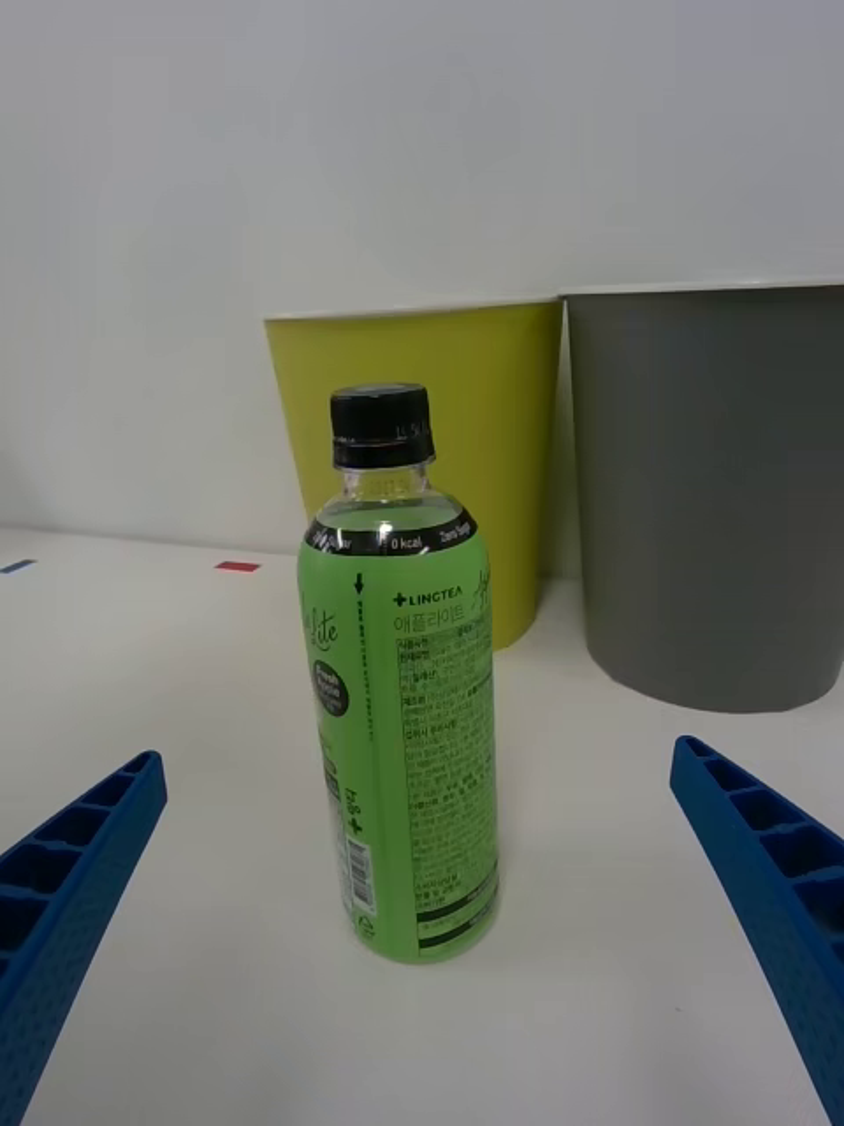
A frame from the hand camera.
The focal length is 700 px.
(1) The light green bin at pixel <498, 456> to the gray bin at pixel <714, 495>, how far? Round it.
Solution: Somewhere around 13 centimeters.
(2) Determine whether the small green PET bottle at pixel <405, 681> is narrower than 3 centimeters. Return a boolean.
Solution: False
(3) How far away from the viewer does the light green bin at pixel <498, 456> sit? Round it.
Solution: Maybe 42 centimeters.
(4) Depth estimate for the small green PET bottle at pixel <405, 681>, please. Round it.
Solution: 21 centimeters, roughly.
